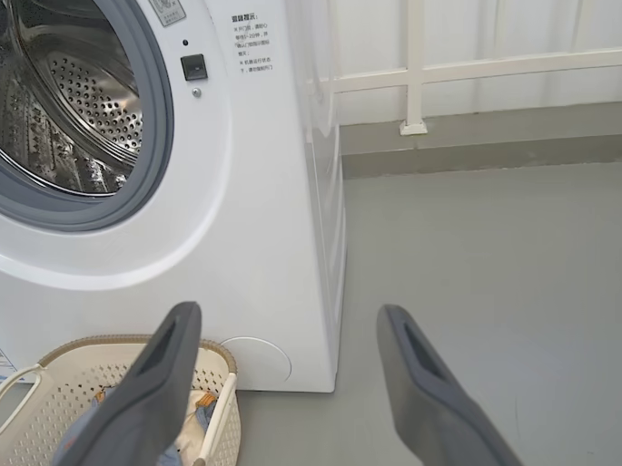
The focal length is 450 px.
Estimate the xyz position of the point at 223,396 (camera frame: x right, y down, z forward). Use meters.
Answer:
(-0.091, 0.169, 0.460)

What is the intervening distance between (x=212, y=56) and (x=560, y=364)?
23.34 inches

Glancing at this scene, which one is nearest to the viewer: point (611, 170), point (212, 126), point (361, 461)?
point (212, 126)

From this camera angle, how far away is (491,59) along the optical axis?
119.4 cm

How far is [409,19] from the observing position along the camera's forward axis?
1115 mm

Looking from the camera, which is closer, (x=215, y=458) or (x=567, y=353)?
(x=215, y=458)

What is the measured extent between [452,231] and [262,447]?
0.590 meters

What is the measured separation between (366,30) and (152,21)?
0.890 m

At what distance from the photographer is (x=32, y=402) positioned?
1.757ft

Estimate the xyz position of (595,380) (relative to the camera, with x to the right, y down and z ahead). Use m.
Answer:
(0.366, 0.191, 0.610)

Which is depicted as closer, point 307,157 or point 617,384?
point 307,157

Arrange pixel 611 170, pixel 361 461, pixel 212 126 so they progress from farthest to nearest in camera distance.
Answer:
pixel 611 170 > pixel 361 461 > pixel 212 126

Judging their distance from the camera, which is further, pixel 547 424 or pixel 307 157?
pixel 547 424

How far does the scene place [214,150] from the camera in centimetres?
44.9

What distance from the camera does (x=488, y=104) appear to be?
130.8 cm

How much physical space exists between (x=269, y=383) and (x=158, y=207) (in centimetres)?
28.2

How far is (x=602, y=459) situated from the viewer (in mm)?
520

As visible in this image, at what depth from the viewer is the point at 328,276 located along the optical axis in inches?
22.04

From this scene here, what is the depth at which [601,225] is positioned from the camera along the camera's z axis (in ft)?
2.997

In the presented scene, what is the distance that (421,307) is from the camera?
2.519 ft

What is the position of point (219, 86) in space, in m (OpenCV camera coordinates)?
(-0.085, -0.135, 0.413)

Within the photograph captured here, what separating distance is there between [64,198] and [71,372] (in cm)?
23.9

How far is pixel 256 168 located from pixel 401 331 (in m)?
0.359
